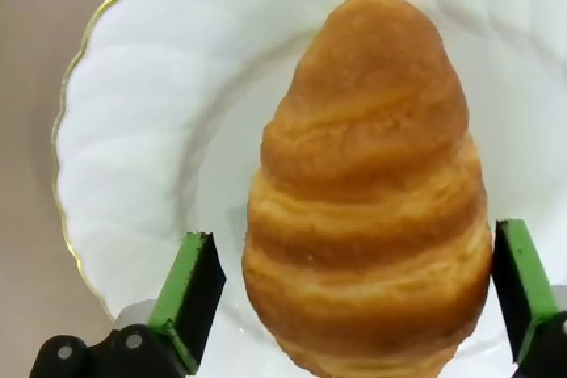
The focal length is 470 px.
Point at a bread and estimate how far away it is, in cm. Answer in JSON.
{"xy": [369, 246], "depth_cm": 10.1}
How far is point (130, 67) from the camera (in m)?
0.11
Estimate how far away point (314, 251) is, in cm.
10.4
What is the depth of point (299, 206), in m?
0.10
